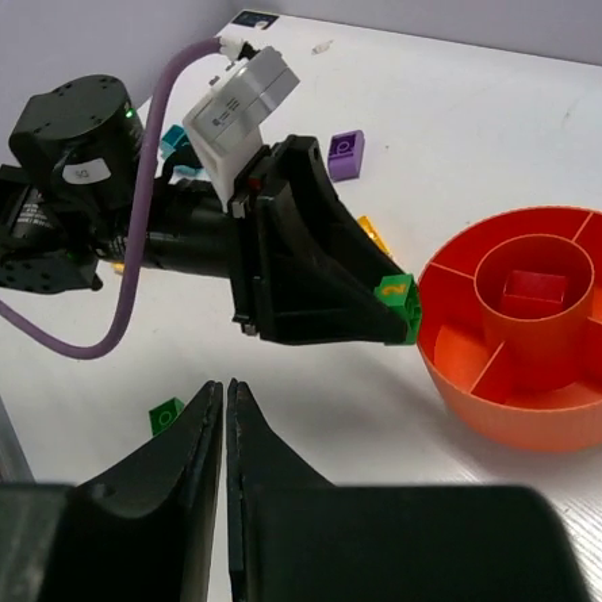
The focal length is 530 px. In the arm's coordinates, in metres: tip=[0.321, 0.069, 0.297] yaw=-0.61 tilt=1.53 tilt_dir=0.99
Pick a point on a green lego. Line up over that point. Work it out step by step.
Green lego: at (398, 290)
Spot straight below the gripper: (417, 583)
Offset right in the picture ~ 0.038 m, after correcting for the viewing angle (in raw pixels, the point is left of the landing spot)
Offset up in the picture ~ 0.138 m
Picture right, in the arm's axes = (cos(yaw), sin(yaw)) = (cos(-0.61), sin(-0.61)) = (0.820, -0.573)
Picture up, in the arm's axes = (-sin(yaw), cos(yaw)) = (0.573, 0.820)
Move = offset right * picture right + offset up * picture up = 0.038 * (0.820, -0.573) + 0.138 * (0.573, 0.820) = (0.110, 0.091) m
Goal = tip + move = (0.321, 0.069) + (0.110, 0.091) = (0.431, 0.160) m
Length of the move = sqrt(0.110**2 + 0.091**2) = 0.143 m
Lined up to begin with (within 0.02 m)? 0.143 >= 0.02, so no
